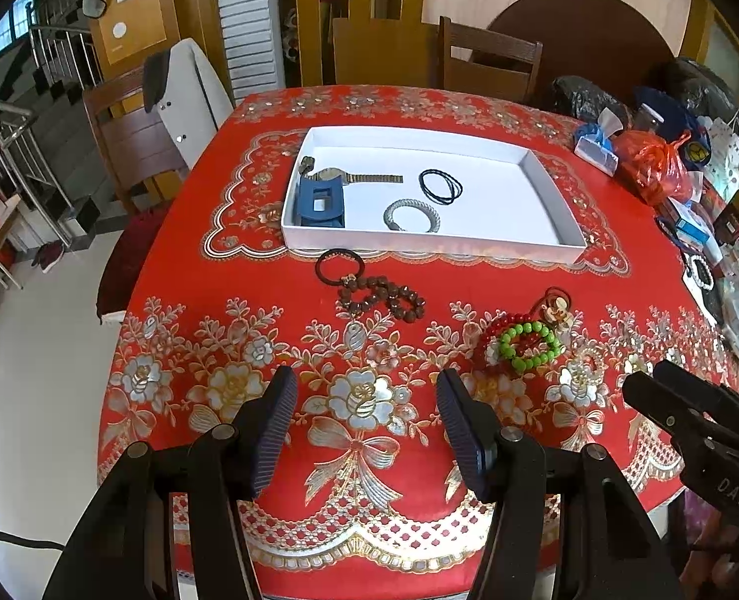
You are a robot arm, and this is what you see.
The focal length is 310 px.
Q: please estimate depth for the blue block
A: 32.2 cm
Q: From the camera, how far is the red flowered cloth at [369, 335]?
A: 25.6 cm
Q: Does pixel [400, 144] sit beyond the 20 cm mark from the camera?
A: yes
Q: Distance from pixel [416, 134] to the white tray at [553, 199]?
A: 21.3 cm
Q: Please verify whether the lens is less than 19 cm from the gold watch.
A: no
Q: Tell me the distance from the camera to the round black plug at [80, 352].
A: round black plug not found
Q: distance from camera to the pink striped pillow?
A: pink striped pillow not visible
